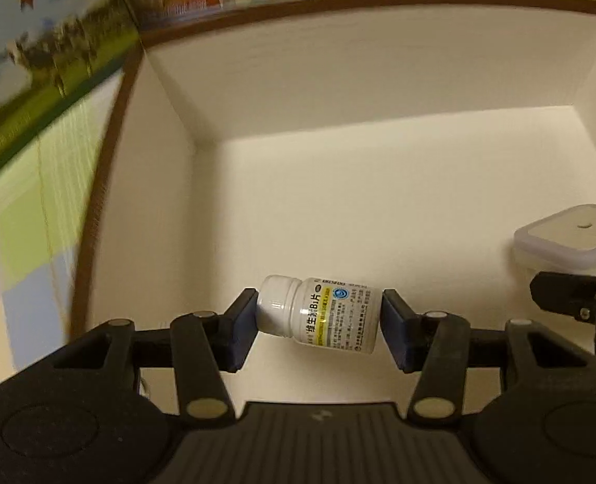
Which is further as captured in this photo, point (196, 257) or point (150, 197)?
point (196, 257)

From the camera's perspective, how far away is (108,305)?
6.07 inches

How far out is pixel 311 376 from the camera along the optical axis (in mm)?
220

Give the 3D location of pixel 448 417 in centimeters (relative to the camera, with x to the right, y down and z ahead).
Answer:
(2.5, 3.1, 5.9)

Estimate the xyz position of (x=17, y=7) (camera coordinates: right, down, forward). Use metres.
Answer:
(-0.257, -0.198, 0.230)

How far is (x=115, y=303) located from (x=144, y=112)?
113 millimetres

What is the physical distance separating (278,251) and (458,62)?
0.180 meters

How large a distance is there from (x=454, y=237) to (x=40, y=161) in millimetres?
384

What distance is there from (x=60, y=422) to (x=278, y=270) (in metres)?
0.200

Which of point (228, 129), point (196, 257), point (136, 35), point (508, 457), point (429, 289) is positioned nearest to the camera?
point (508, 457)

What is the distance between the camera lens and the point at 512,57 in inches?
8.84

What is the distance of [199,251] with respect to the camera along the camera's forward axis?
25.9cm

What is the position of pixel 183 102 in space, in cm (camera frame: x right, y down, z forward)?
(-8.2, -9.6, 25.2)

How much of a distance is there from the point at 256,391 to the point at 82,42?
35.3 cm

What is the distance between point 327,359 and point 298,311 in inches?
3.98

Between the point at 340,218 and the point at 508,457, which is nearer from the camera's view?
the point at 508,457

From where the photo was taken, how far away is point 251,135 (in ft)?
0.962

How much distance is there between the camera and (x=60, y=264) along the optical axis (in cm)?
27.6

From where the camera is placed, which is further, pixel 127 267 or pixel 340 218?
pixel 340 218

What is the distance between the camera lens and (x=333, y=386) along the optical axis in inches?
8.51

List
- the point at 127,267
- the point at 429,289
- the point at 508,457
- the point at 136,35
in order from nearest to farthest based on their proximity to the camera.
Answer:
the point at 508,457 < the point at 127,267 < the point at 429,289 < the point at 136,35

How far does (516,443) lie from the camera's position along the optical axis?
49 mm

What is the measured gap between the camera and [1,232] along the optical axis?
0.983 feet
